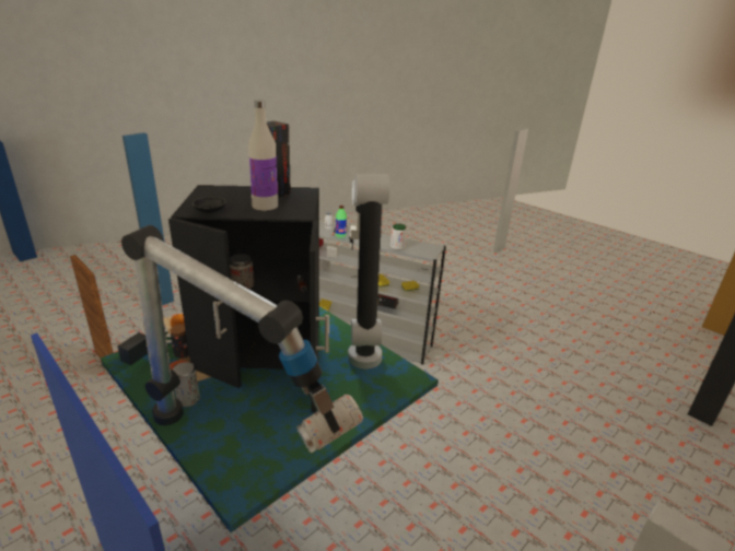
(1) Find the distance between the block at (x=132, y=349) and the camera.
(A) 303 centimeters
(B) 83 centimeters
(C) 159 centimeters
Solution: C
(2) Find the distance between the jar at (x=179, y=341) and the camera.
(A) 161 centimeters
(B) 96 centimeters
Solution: A
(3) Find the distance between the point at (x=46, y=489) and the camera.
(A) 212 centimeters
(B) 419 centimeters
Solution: A
